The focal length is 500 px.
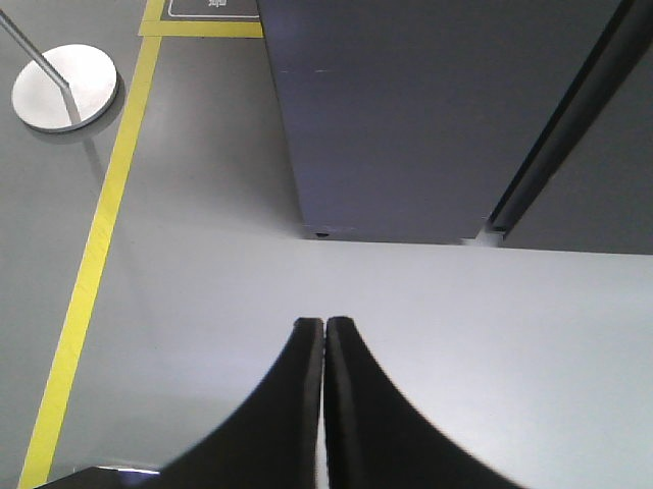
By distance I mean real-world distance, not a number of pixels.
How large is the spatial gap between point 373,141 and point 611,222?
48.6cm

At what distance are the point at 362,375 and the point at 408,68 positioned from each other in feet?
2.132

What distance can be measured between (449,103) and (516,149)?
0.396ft

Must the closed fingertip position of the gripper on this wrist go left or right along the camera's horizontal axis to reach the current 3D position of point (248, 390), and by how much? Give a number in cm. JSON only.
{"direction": "left", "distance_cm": 14.5}

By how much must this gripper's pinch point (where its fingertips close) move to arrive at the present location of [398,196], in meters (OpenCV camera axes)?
(0.129, -0.086, 0.738)

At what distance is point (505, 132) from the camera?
687 millimetres

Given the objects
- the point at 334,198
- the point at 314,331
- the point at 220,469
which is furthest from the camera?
the point at 334,198

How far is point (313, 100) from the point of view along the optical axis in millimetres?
726

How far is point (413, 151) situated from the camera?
81.7 cm

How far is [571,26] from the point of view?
616 mm

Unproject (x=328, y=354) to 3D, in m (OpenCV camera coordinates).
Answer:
(0.001, 0.025, 0.098)

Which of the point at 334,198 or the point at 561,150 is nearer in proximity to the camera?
the point at 561,150

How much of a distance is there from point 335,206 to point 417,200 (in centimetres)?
28.9

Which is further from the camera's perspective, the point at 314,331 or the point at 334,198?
the point at 334,198

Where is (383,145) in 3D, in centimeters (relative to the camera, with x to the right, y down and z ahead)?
(9.6, -13.2, 79.5)

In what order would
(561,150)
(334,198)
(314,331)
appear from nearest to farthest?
(314,331) < (561,150) < (334,198)

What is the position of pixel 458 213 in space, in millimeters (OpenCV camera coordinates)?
(261, -29, 968)

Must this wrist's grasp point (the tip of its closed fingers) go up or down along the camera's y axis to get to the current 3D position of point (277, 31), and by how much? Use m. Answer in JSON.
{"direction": "up", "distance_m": 0.271}

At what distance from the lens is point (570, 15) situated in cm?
59.8

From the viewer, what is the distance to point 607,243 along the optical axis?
2.926 ft

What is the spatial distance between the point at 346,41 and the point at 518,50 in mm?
213

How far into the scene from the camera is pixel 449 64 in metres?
0.660

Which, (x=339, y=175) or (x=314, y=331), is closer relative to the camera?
(x=314, y=331)

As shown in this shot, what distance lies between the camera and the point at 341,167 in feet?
2.625

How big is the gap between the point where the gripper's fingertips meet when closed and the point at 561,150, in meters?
0.553

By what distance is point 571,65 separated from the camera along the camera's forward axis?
617 millimetres

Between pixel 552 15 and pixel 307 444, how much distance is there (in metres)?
0.658
